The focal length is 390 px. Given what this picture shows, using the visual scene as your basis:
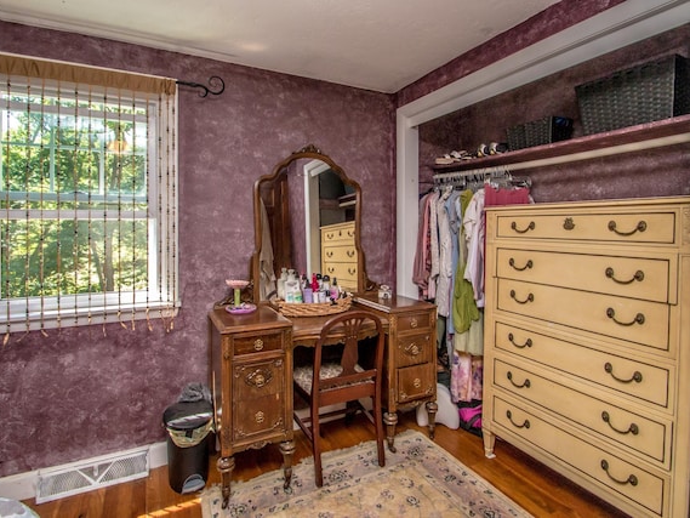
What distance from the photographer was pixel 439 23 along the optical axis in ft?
6.87

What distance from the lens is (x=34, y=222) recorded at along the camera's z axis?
2118 mm

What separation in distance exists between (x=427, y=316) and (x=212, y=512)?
5.31 ft

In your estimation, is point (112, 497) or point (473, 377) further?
point (473, 377)

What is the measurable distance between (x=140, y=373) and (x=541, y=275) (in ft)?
7.78

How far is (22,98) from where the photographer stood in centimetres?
210

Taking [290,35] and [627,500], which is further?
[290,35]

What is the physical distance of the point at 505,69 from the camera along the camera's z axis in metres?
2.19

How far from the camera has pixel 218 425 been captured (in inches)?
85.5

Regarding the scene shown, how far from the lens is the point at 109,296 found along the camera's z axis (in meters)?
2.27

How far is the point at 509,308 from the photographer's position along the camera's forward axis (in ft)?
7.45

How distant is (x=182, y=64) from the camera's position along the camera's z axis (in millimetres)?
2399

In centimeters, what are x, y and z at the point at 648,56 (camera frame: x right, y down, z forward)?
(169, -113, 219)

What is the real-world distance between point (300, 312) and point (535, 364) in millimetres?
1386

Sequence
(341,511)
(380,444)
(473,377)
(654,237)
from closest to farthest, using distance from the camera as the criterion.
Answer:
1. (654,237)
2. (341,511)
3. (380,444)
4. (473,377)

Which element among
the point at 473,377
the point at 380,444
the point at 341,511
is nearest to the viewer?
the point at 341,511

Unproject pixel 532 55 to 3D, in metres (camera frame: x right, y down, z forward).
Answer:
(0.98, -1.06, 2.03)

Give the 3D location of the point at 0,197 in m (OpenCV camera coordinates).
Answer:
(-1.80, -0.32, 2.02)

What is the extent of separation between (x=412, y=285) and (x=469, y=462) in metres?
1.30

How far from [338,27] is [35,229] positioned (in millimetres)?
1993

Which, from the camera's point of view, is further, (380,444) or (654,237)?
(380,444)

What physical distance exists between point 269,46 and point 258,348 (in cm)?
177

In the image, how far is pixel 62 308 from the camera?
7.04 ft
